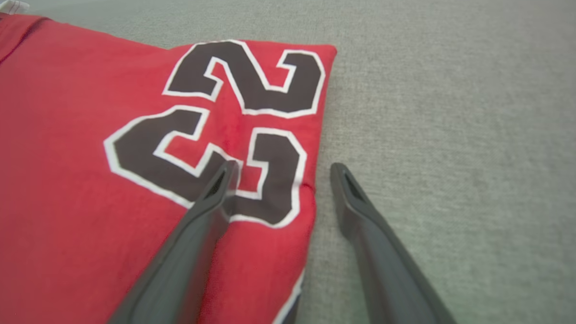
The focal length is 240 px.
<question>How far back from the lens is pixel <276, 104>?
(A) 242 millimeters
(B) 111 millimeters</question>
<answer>(B)</answer>
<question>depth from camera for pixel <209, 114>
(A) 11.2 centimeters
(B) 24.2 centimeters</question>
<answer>(A)</answer>
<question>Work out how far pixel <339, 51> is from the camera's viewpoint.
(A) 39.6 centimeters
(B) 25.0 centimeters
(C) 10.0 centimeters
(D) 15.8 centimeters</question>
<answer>(D)</answer>
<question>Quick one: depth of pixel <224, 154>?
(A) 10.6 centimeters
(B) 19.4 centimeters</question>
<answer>(A)</answer>
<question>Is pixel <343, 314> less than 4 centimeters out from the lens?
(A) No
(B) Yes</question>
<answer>(A)</answer>
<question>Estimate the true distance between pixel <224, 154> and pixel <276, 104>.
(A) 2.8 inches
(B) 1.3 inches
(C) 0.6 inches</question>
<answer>(B)</answer>
